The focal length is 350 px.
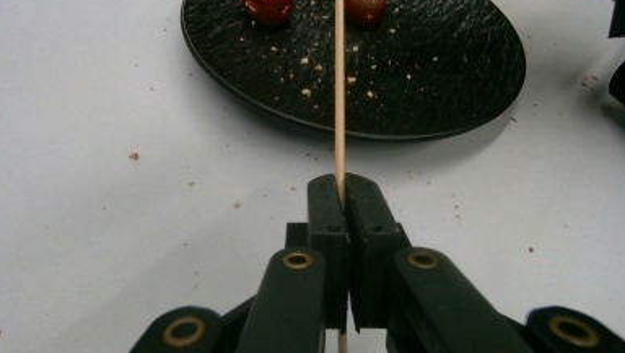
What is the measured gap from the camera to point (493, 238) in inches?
6.42

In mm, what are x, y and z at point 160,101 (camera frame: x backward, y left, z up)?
(-189, 82, 40)

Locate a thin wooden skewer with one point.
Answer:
[339, 87]

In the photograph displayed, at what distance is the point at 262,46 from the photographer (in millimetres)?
209

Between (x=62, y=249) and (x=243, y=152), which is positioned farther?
(x=243, y=152)

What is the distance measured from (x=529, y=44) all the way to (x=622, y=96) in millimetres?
74

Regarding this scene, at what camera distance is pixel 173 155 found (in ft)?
0.554

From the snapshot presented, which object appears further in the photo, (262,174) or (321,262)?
(262,174)

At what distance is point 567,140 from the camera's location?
209 mm

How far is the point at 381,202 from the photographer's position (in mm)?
88

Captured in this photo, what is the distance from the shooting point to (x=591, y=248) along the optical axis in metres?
0.166

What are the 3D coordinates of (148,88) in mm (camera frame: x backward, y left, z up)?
(-193, 91, 49)

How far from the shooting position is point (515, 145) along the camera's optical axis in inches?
7.94

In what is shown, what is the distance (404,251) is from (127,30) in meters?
0.229

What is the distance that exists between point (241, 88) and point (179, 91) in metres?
0.047

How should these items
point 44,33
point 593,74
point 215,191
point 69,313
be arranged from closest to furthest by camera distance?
point 69,313 < point 215,191 < point 44,33 < point 593,74

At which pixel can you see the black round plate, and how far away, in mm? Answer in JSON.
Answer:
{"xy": [446, 78], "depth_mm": 211}

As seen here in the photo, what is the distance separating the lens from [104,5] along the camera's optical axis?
234 mm

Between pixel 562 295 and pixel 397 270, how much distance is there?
126 mm
